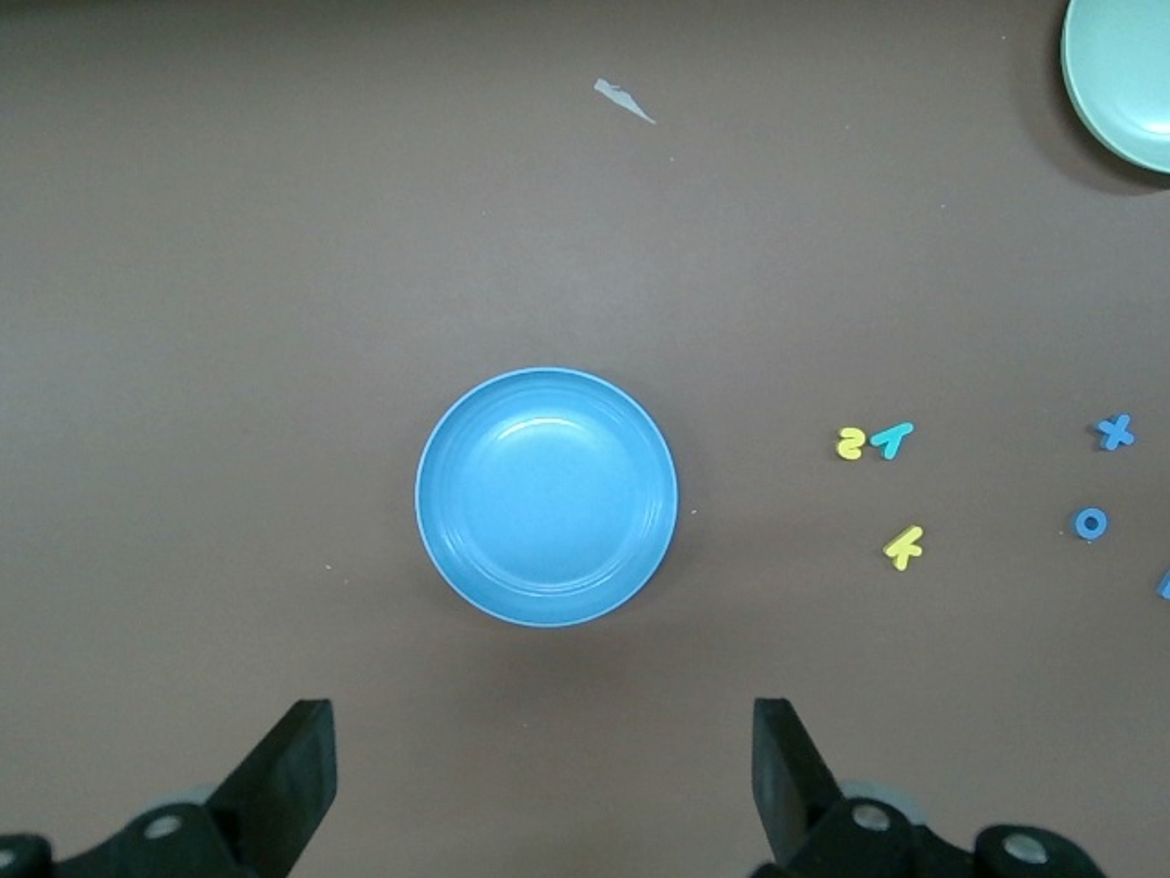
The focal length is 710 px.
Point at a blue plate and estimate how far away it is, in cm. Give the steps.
Position in the image: (545, 489)
Edge pixels: (415, 497), (675, 497)
Apparent size = 675 - 415 = 260 px
Real size: about 19.7 cm
Distance from the camera = focal length * real size / apparent size = 710 * 19.7 / 260 = 53.8 cm
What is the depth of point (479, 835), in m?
0.57
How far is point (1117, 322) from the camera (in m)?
0.55
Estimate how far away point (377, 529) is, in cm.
56.0
